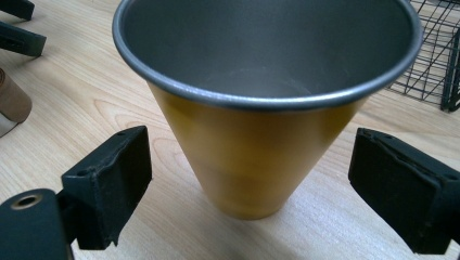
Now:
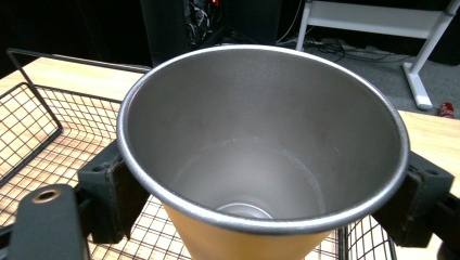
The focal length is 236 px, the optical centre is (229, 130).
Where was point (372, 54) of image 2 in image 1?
out of view
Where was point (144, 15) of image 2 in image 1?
out of view
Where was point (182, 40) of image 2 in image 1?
out of view
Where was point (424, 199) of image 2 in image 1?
on the gripper
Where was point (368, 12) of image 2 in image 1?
out of view
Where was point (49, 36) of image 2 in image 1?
out of view
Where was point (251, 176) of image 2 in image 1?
out of view
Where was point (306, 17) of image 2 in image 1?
out of view
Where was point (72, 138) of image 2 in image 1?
out of view
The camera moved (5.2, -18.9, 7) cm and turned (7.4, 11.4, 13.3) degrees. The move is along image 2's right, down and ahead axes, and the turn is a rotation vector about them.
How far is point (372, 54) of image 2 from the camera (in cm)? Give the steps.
In image 1: out of view, so can't triangulate
Depth ≈ 171.0 cm
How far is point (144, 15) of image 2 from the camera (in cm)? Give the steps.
In image 1: out of view, so can't triangulate
Depth ≈ 135.0 cm
